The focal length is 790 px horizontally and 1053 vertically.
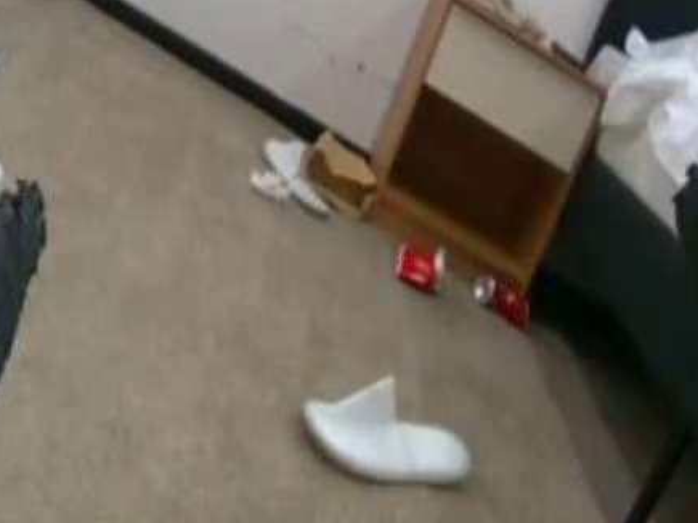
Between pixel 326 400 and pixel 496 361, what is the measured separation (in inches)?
22.22

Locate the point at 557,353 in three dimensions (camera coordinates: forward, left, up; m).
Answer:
(1.774, -0.464, -0.152)

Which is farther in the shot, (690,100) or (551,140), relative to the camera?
(551,140)

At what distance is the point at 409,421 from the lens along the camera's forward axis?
1.181 metres

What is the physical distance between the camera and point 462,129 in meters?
1.836

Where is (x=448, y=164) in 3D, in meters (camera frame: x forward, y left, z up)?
(1.864, -0.235, 0.175)

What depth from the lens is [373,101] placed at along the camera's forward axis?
2.071 m

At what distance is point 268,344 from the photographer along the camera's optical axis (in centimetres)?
112.8

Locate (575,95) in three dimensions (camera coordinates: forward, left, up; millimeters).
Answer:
(1751, -502, 279)

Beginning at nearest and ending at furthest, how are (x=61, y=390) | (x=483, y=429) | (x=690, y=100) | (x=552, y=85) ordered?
(x=61, y=390) → (x=483, y=429) → (x=690, y=100) → (x=552, y=85)

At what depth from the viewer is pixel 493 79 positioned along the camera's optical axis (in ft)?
5.724

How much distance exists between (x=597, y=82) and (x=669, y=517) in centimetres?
73.5

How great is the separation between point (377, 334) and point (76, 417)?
2.142 feet

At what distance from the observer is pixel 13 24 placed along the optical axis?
5.198 feet

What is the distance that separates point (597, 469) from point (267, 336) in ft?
2.098

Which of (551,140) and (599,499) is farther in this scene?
(551,140)

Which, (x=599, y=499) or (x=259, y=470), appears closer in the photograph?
(x=259, y=470)

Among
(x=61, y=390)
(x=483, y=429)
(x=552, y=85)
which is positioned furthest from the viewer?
(x=552, y=85)

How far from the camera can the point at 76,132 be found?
133.3 centimetres

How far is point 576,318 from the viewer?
203.5 centimetres

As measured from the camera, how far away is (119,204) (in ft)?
3.999

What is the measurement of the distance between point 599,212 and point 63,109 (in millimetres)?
1108

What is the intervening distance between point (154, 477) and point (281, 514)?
14.7cm
